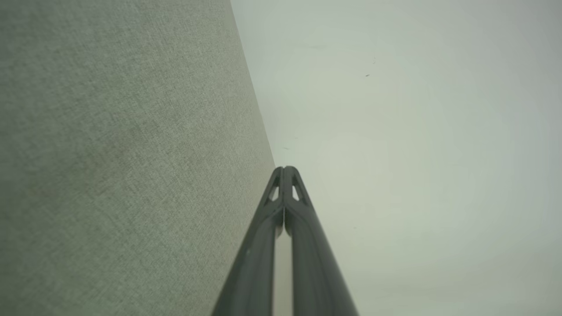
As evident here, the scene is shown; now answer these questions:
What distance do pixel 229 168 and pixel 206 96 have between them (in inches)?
3.96

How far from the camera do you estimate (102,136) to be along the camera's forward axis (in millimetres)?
134

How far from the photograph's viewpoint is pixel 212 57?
11.35 inches

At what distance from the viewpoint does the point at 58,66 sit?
0.364 ft

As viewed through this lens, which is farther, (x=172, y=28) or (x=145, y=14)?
(x=172, y=28)

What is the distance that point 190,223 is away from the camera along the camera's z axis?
207 mm

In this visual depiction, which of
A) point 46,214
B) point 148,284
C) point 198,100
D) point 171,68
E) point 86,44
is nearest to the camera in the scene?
point 46,214

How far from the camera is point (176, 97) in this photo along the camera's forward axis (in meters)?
0.207

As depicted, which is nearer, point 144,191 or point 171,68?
point 144,191

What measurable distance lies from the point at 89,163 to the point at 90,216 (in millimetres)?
32

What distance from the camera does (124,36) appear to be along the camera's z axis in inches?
6.04

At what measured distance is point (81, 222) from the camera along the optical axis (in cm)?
11.8

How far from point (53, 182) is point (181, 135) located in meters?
0.111

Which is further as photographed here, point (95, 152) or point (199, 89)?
point (199, 89)

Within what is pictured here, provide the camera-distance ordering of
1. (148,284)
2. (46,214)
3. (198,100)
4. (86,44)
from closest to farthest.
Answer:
(46,214) < (86,44) < (148,284) < (198,100)

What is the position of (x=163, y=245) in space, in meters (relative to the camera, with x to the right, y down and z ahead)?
(-0.097, 0.064, 0.171)

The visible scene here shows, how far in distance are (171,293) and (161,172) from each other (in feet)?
0.340

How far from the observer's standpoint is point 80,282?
114 millimetres

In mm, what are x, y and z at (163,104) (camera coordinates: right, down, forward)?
(-106, -57, 190)

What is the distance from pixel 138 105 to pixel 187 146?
0.061 m

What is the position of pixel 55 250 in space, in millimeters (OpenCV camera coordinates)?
(-120, 44, 105)

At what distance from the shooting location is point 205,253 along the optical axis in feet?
0.736
